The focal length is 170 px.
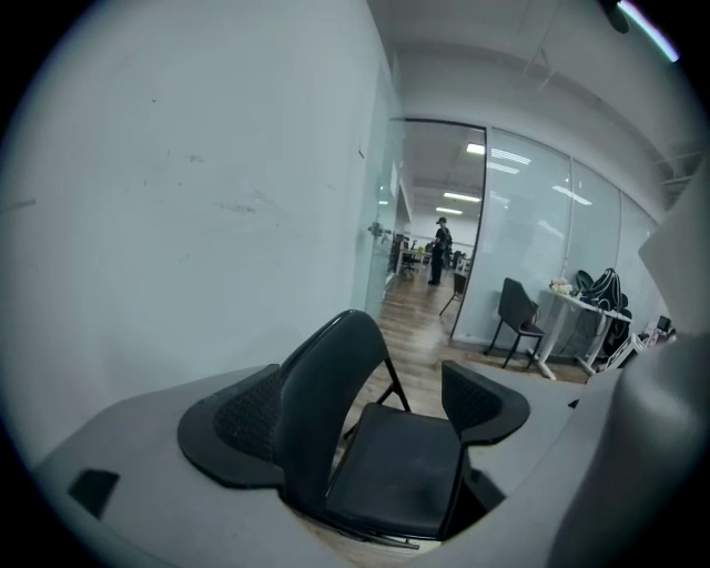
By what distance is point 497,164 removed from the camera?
3.833ft

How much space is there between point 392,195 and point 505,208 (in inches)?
46.54

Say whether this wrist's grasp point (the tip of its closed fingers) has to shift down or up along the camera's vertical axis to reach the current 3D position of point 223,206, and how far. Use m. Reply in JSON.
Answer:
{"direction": "up", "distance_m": 0.205}

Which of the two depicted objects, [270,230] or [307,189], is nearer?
[270,230]

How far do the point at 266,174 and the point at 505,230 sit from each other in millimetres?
1959

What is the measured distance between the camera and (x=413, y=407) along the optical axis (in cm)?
89.9

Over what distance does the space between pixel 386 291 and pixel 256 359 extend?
113.33 inches

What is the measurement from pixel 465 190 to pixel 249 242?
5.323 metres

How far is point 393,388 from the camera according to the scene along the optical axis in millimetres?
522

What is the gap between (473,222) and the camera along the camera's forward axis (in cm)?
406.9

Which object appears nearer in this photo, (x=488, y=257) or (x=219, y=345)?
(x=219, y=345)

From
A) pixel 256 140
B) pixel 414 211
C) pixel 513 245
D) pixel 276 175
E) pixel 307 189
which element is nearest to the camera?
pixel 256 140

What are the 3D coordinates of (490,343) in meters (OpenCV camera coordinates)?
(1.501, 0.674, 1.559)

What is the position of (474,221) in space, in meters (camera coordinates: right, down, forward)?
(3.279, -1.785, 4.054)

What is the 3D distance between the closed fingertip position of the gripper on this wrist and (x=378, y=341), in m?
0.373

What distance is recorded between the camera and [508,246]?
4.371ft

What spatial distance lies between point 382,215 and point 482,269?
4.024 ft

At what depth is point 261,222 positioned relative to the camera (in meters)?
0.359

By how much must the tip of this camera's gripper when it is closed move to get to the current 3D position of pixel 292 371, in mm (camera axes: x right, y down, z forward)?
(-96, 63, 90)

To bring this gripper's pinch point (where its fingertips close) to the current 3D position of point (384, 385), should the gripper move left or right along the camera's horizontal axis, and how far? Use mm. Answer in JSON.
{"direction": "right", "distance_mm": 174}

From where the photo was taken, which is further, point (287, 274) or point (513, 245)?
point (513, 245)

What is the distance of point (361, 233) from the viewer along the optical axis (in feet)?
3.410

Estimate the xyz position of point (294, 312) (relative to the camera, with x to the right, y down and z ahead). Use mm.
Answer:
(-223, 98, 559)

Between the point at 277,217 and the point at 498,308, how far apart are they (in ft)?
6.493

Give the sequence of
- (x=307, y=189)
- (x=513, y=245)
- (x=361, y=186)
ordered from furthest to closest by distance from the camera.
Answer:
(x=513, y=245) > (x=361, y=186) > (x=307, y=189)

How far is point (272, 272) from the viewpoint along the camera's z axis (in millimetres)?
431

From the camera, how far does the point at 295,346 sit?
0.598 m
